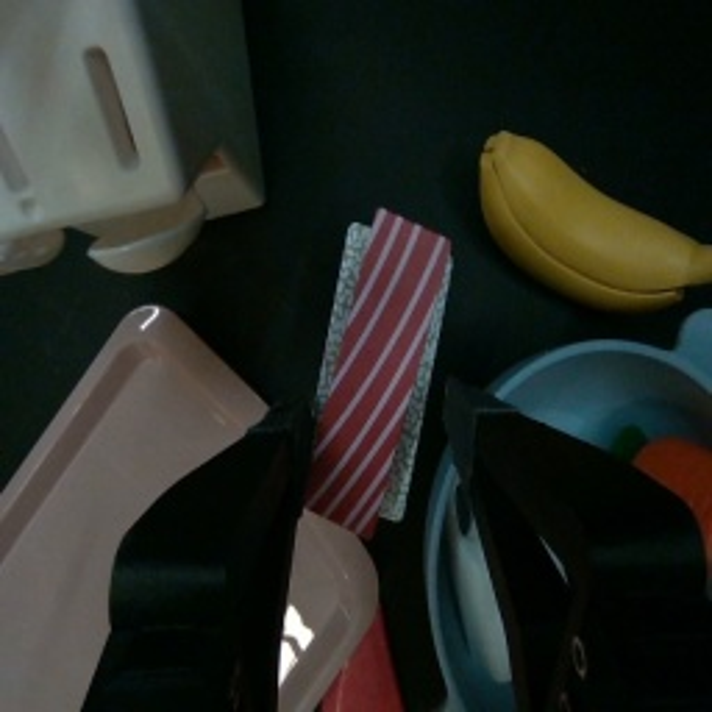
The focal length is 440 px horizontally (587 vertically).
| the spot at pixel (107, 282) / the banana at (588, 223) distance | 20 cm |
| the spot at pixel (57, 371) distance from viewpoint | 20 cm |
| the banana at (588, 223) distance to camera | 16 cm |
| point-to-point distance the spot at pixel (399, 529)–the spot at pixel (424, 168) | 12 cm |
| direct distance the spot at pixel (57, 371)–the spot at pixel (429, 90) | 19 cm |
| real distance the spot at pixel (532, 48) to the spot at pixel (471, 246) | 7 cm |
